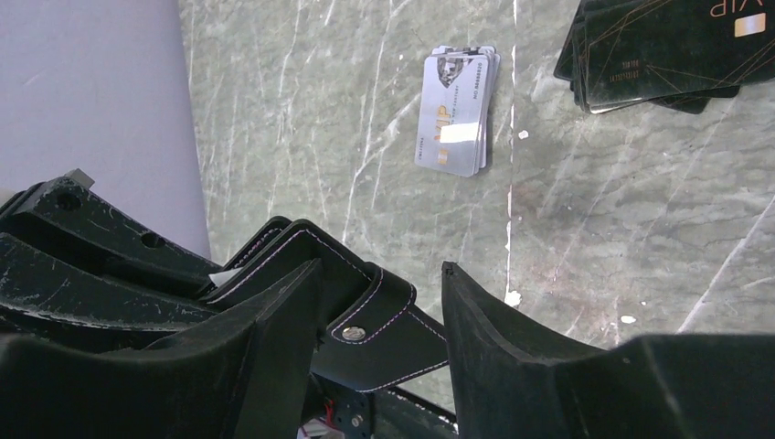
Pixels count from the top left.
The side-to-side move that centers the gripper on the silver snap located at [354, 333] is one centimetre to the left.
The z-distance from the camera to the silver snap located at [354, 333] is seventeen centimetres.
